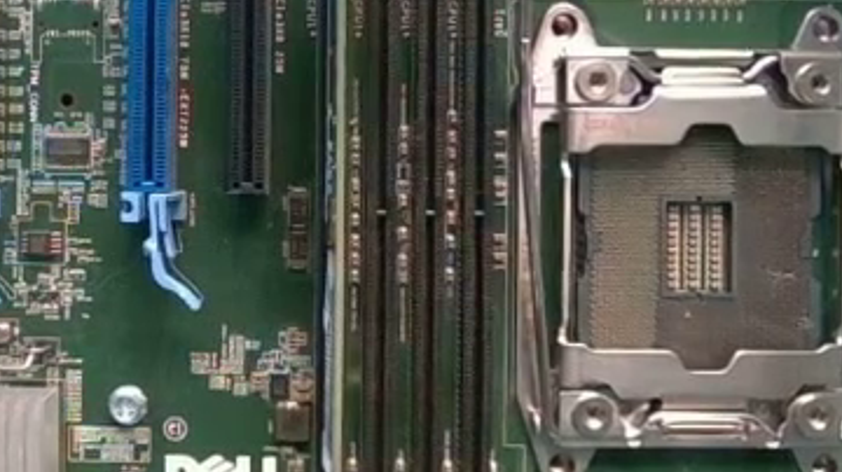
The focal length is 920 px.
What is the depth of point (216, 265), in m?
0.200
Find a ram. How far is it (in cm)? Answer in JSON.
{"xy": [330, 183], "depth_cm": 18.4}
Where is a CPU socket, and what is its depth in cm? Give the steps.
Pixel: (702, 241)
Edges: (706, 53), (710, 448)
Size in pixels = √((710 − 706)² + (448 − 53)²) = 395 px
Real size ≈ 8.3 cm
Distance = focal length × real size / size in pixels = 920 × 8.3 / 395 = 19.3 cm
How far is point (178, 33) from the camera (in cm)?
20.1
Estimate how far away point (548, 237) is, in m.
0.197
